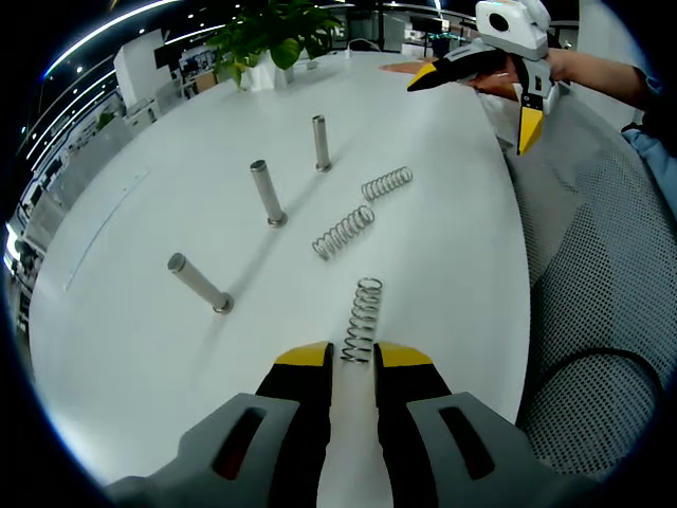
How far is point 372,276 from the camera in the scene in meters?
0.15

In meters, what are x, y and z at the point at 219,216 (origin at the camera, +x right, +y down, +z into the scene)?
(-0.127, -0.030, 0.196)

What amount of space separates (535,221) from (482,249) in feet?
0.32

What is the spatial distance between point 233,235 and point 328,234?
8.9 cm

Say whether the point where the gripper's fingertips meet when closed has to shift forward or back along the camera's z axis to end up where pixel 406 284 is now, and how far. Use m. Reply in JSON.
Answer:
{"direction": "forward", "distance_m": 0.033}

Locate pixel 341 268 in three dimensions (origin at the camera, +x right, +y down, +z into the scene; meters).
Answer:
(-0.005, 0.015, 0.158)

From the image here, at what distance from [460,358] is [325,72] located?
835mm

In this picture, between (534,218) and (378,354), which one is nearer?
(378,354)

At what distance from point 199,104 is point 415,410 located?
960 mm

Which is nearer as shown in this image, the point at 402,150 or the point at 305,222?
the point at 305,222

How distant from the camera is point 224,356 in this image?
0.395ft

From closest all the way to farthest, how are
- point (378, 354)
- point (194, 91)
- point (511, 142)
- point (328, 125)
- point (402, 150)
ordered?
point (378, 354) → point (402, 150) → point (328, 125) → point (511, 142) → point (194, 91)

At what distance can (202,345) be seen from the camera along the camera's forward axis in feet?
0.41

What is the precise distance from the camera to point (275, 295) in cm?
14.7

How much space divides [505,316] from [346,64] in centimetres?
102.2

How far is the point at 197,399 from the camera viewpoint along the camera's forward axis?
0.10 m

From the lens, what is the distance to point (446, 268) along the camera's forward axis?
154 millimetres

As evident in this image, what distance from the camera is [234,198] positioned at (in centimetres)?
21.0

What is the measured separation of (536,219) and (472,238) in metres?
0.10

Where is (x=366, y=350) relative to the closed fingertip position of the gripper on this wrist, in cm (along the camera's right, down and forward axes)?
(0.8, 0.3, 0.7)

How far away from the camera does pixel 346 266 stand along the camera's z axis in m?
0.16

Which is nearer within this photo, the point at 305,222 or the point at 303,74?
the point at 305,222

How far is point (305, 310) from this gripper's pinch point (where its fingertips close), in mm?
43

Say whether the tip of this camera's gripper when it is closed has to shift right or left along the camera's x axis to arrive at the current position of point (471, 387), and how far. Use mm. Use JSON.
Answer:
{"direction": "right", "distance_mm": 73}

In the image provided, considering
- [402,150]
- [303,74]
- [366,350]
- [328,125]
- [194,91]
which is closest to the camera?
[366,350]

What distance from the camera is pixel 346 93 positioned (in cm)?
40.6

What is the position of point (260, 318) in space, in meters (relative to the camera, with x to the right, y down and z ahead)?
(-0.058, 0.048, 0.137)
